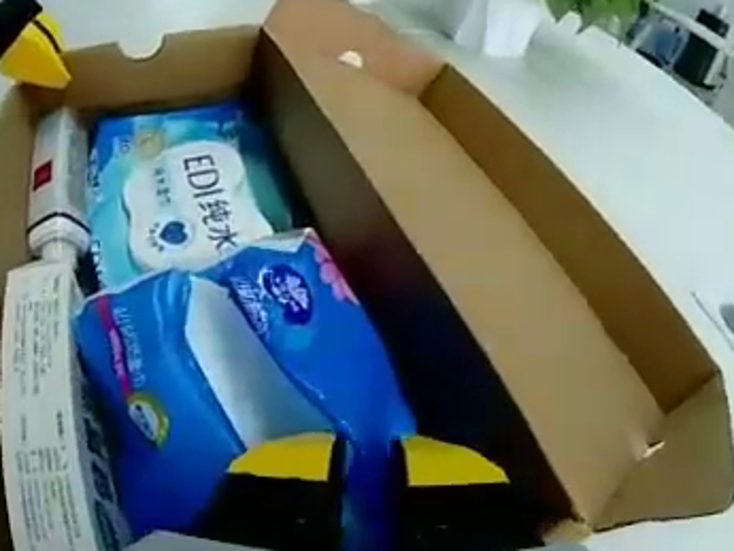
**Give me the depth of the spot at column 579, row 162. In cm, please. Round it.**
38

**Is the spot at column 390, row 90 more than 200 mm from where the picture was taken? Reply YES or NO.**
YES.

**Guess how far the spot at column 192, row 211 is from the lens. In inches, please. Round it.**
9

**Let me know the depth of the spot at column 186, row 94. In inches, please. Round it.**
10

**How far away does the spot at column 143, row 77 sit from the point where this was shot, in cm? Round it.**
23

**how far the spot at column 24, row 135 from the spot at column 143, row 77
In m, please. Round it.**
0.08

